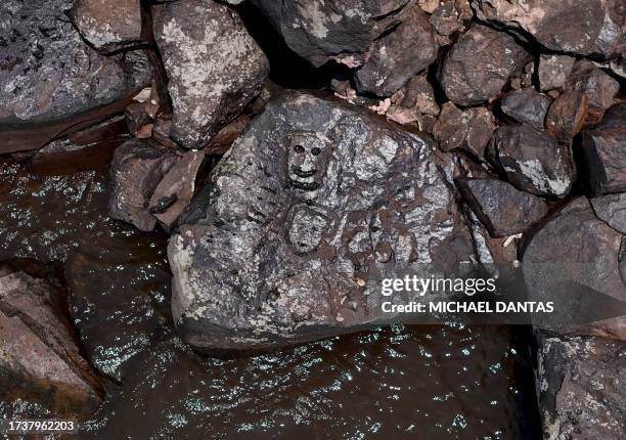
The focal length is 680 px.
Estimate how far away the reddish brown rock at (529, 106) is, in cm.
447.7
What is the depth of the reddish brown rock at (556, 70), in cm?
441.0
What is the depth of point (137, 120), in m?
5.047
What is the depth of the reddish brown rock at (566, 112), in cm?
441.0
